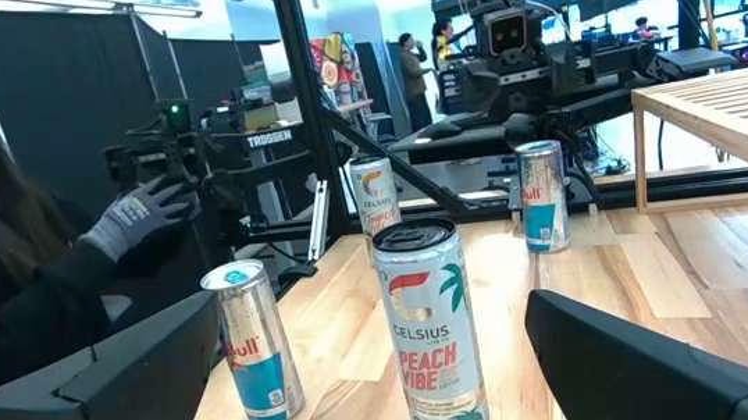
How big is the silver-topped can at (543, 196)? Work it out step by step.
Actual size: about 13.7 cm
Opposite edges: (538, 142), (549, 250)
Size in pixels = sqrt((549 - 538)^2 + (250 - 142)^2) = 109 px
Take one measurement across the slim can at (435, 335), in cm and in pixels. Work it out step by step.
Actual size: about 5.4 cm
Opposite edges: (393, 342), (474, 329)
Size in pixels = sqrt((474 - 393)^2 + (342 - 329)^2) = 82 px
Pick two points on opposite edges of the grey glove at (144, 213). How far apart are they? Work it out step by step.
Actual size: about 13.8 cm
Opposite edges: (94, 244), (183, 191)
Size in pixels = sqrt((183 - 94)^2 + (244 - 191)^2) = 104 px
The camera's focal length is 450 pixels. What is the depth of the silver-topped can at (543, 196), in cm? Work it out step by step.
Distance from the camera = focal length * actual size / size in pixels = 450 * 13.7 / 109 = 56.6 cm
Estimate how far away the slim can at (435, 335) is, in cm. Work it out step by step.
Distance from the camera = focal length * actual size / size in pixels = 450 * 5.4 / 82 = 29.6 cm
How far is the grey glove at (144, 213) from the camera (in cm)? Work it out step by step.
Distance from the camera = focal length * actual size / size in pixels = 450 * 13.8 / 104 = 59.7 cm
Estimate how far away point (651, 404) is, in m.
0.070
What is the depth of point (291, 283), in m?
0.685
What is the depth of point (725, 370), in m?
0.066
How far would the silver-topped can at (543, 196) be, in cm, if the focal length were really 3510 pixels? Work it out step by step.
Distance from the camera = focal length * actual size / size in pixels = 3510 * 13.7 / 109 = 441.2 cm
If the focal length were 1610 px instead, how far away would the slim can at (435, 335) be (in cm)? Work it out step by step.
Distance from the camera = focal length * actual size / size in pixels = 1610 * 5.4 / 82 = 106.0 cm
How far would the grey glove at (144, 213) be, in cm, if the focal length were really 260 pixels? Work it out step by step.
Distance from the camera = focal length * actual size / size in pixels = 260 * 13.8 / 104 = 34.5 cm
